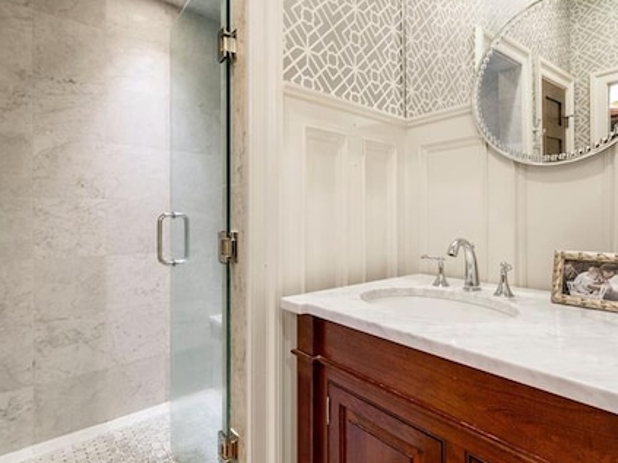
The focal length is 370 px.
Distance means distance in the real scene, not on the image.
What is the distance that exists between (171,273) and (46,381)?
0.78m

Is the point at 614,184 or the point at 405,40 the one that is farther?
the point at 405,40

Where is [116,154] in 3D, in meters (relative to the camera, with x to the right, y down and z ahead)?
(-1.05, -0.43, 2.07)

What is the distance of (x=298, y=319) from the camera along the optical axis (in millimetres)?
1141

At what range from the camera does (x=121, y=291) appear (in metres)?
2.12

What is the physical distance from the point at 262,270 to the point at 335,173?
44 cm

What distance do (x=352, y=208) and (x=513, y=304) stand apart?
2.00 ft

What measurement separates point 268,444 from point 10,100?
1915 mm

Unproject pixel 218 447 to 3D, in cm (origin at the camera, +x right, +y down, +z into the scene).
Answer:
(-31, 74, 133)

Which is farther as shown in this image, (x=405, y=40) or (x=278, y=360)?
(x=405, y=40)

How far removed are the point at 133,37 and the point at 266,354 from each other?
1953 millimetres

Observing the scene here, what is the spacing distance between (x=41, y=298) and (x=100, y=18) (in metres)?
1.50

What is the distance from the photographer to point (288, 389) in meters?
1.21

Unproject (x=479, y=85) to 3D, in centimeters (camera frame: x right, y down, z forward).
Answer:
(61, -52, 127)

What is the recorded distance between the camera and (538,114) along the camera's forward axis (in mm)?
1134

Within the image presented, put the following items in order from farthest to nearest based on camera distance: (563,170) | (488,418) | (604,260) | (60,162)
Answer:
(60,162) > (563,170) > (604,260) > (488,418)

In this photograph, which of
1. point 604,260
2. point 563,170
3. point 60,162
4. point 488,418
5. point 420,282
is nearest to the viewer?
point 488,418

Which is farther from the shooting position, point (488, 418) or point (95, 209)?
point (95, 209)

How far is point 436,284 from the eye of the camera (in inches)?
49.6

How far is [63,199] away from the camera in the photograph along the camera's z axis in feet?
6.39

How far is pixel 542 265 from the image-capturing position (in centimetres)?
114

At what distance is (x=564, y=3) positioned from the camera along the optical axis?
1066mm

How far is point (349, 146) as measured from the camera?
1.34 m
